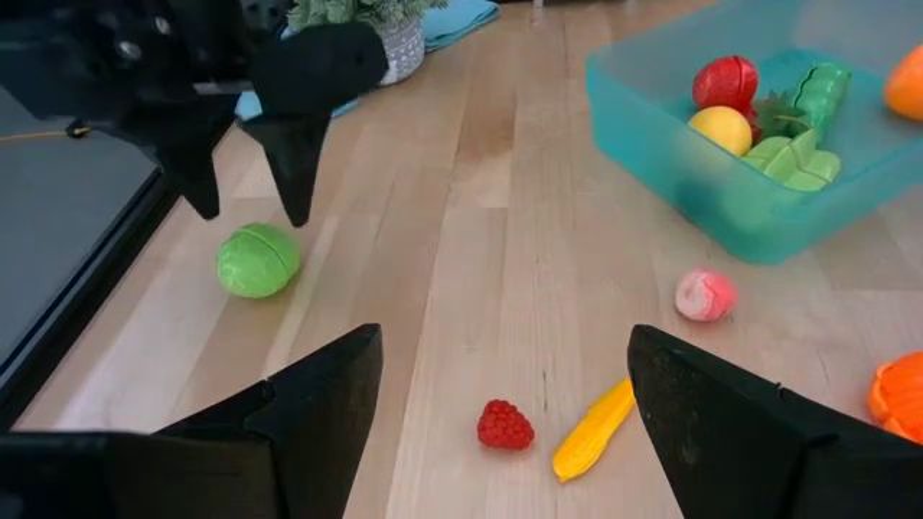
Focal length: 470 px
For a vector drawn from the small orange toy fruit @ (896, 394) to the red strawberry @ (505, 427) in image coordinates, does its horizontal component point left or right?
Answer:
Left
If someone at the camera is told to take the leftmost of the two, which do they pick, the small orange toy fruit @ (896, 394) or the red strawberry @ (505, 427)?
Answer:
The red strawberry
